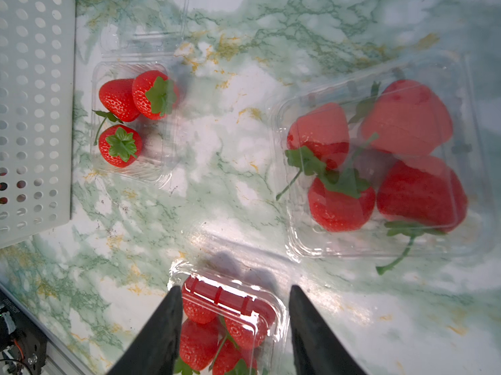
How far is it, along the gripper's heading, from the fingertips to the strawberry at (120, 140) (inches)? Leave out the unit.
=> 5.6
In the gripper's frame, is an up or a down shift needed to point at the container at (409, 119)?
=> up
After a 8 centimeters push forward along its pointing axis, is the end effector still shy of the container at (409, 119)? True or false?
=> False.
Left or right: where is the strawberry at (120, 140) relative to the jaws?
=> left
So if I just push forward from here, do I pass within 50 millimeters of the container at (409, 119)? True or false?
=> False.
